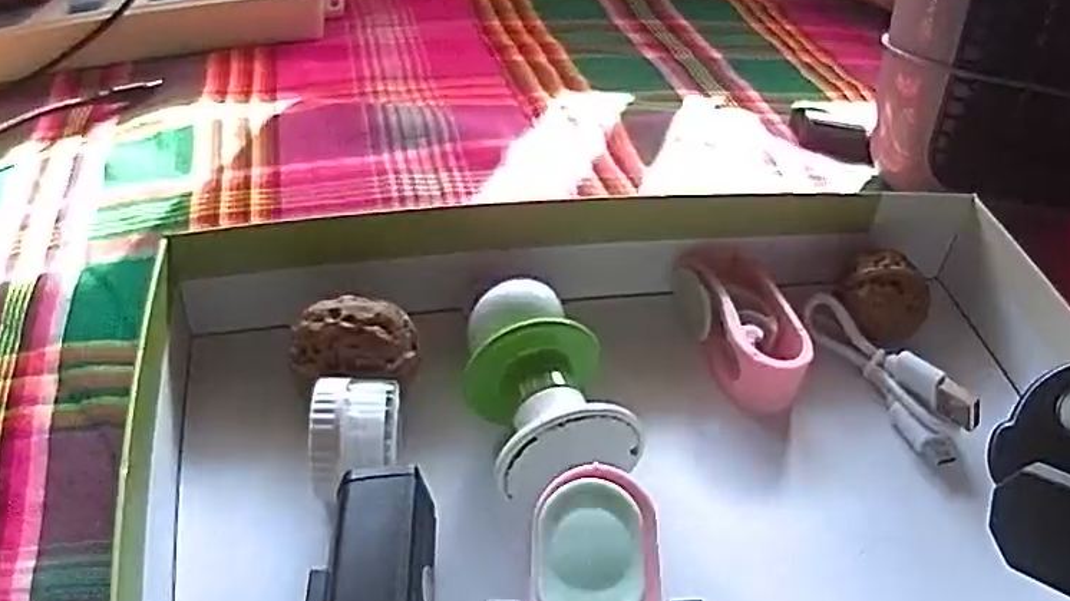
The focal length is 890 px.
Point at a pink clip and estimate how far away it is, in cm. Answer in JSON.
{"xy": [755, 344], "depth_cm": 23.0}
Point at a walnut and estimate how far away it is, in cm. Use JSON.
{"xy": [365, 339], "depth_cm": 19.5}
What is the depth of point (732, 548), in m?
0.201
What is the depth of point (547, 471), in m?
0.186
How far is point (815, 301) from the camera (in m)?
0.247
